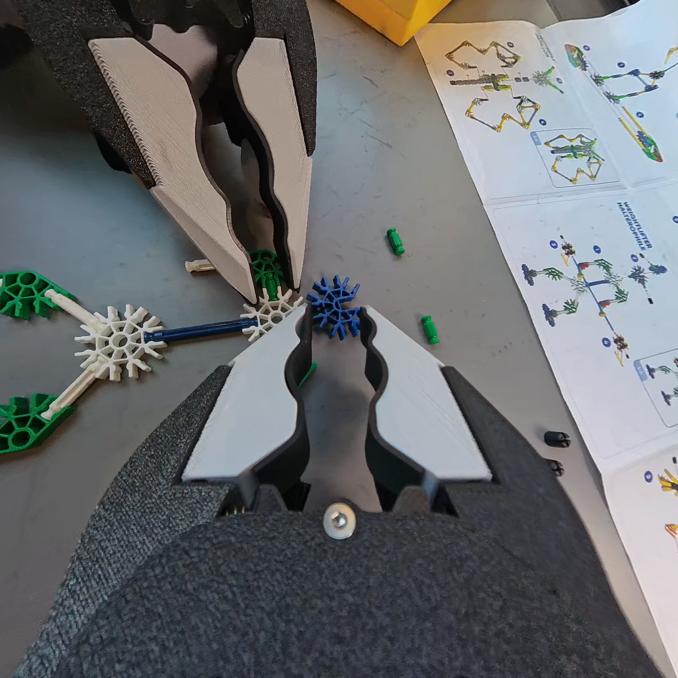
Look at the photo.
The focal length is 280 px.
(1) If you stretched a string from the spot at pixel (x=568, y=162) straight to the spot at pixel (x=665, y=503), how long would it be? (Unit: cm)
Solution: Roughly 25.2 cm
(2) The spot at pixel (x=294, y=134) and the spot at pixel (x=124, y=373): distance? (Unit: cm)
Solution: Roughly 13.9 cm
(3) camera to the spot at pixel (x=294, y=134) distance pls
(Unit: cm)
Solution: Roughly 12.7 cm
(4) Depth order question: does the spot at pixel (x=568, y=162) come after the spot at pixel (x=124, y=373) going away from the camera?
Solution: Yes
(5) How much distance lies between the spot at pixel (x=470, y=33) and the spot at pixel (x=116, y=300), point to point? (Unit: cm)
Solution: Roughly 36.4 cm
(6) Is it more than 8 cm from the camera to the spot at pixel (x=665, y=503)?
Solution: Yes
(7) Compute the depth of the spot at pixel (x=431, y=19) in camera coordinates. (Unit: cm)
Solution: Roughly 25.4 cm
